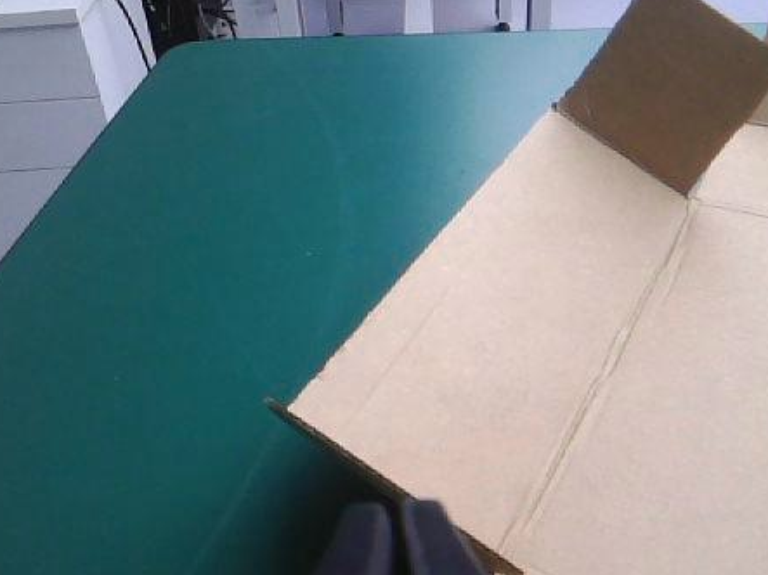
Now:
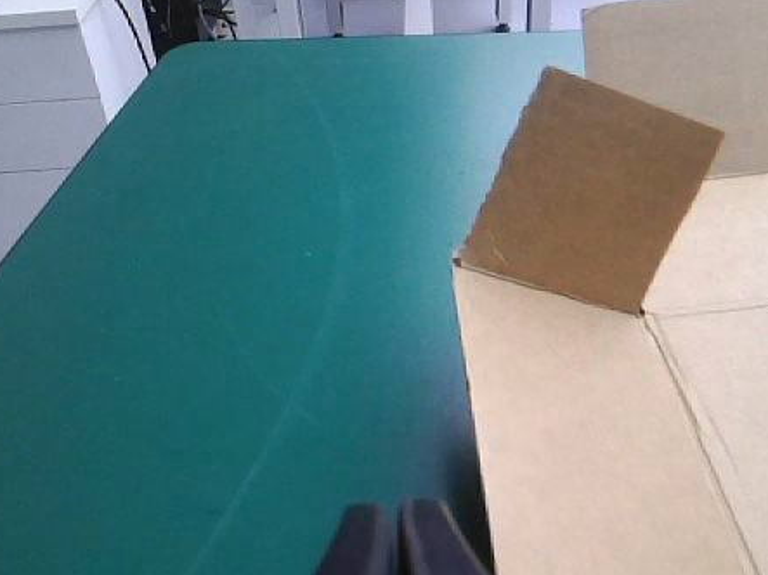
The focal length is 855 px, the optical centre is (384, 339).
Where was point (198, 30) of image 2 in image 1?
[198, 29]
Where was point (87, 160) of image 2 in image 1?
[87, 158]
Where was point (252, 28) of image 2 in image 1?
[252, 27]
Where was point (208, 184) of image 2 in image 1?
[208, 183]
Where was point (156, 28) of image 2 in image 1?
[156, 27]
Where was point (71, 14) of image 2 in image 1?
[71, 13]
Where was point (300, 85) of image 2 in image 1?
[300, 84]
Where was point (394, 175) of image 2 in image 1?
[394, 174]
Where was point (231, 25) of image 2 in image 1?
[231, 24]
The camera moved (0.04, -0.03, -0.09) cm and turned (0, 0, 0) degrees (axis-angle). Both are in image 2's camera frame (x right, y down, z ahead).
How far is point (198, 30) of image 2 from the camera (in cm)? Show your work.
Same point in image 1: (198, 29)
Lens distortion: small
Without the rotation = (198, 29) rotated by (0, 0, 0) degrees = (198, 29)
Parallax in y = 29 - 30 = -1 px, too small to triangulate
Depth by eye: about 237.8 cm
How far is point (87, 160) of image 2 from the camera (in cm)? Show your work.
Same point in image 1: (87, 158)
Lens distortion: small
Without the rotation = (87, 158) rotated by (0, 0, 0) degrees = (87, 158)
Parallax in y = 158 - 160 = -2 px, too small to triangulate
Depth by eye: about 59.1 cm
